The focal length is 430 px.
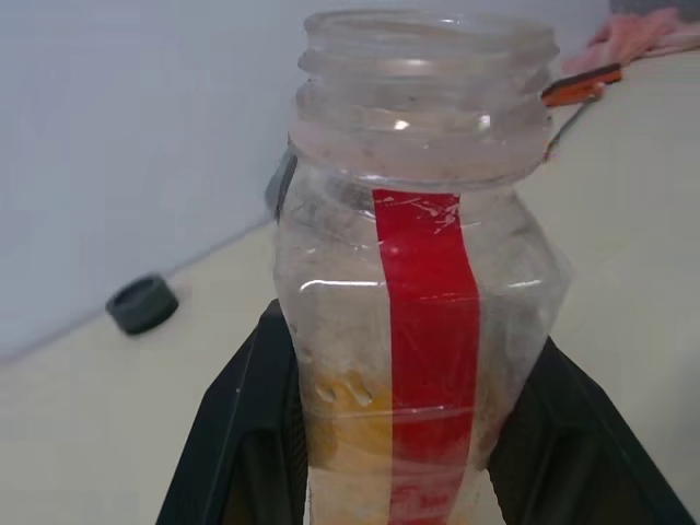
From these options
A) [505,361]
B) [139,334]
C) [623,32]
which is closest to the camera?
[505,361]

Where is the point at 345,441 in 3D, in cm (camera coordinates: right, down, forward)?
(-0.1, 2.7, 6.6)

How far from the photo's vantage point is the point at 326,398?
0.064 metres

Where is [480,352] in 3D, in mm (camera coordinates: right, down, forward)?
(18, 13, 60)

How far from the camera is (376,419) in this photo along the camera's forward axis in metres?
0.063

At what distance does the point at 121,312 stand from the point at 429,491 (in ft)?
1.402

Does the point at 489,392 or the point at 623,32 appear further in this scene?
the point at 623,32

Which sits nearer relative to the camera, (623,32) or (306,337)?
(306,337)

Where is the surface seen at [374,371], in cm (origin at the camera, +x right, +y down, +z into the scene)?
(0.3, 1.5, 6.0)

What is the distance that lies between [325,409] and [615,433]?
41 mm

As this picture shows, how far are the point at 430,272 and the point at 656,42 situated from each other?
79.0 cm

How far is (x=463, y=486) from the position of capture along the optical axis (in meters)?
0.072

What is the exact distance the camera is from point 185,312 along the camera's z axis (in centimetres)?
42.9

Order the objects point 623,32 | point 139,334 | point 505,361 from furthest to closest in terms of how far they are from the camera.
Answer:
point 623,32
point 139,334
point 505,361

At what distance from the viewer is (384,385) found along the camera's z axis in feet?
0.199

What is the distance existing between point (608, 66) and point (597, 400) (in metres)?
0.678

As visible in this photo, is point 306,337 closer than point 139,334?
Yes

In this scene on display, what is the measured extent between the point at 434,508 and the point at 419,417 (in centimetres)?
2.3

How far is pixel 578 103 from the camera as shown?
0.557m

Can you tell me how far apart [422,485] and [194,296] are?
0.419 meters

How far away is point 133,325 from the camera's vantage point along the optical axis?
426 mm

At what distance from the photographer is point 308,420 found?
6.7cm

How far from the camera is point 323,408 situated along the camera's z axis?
65 mm
